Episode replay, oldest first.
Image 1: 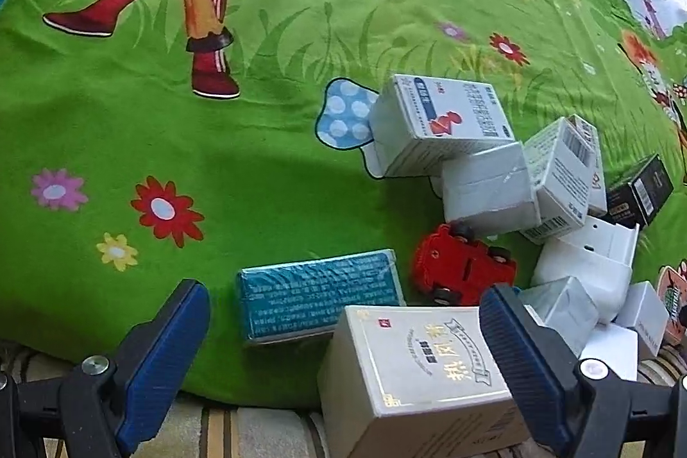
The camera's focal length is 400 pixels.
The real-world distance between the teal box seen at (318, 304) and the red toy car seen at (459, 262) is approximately 0.070 m.
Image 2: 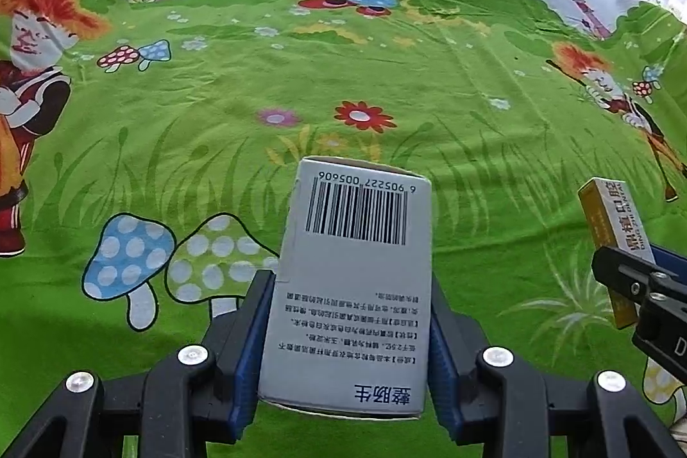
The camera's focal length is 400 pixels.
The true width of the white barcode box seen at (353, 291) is 0.039 m.
